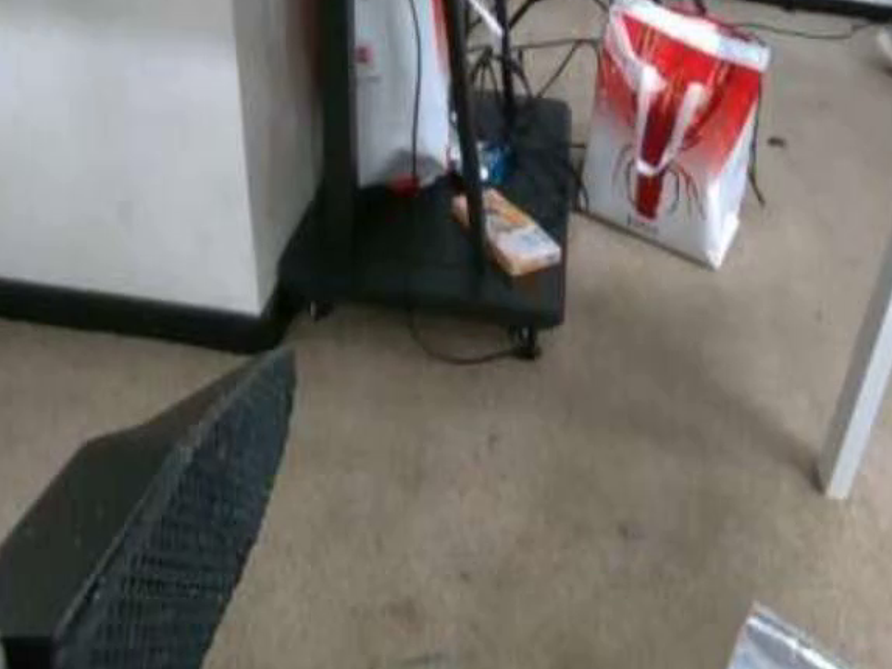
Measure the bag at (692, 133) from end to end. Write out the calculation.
Physical size ~ 27.9 cm
Endpoints: (595, 116), (751, 144)
Size in the image = sqrt((751 - 595)**2 + (144 - 116)**2) = 158 px
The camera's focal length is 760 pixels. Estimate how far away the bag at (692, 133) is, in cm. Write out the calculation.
Depth = focal length * physical size / size in the image = 760 * 27.9 / 158 = 134.2 cm
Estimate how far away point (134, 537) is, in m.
0.071
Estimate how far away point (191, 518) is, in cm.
8.0
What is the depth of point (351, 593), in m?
0.807
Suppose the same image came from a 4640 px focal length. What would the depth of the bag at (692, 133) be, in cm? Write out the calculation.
Depth = focal length * physical size / size in the image = 4640 * 27.9 / 158 = 819.3 cm
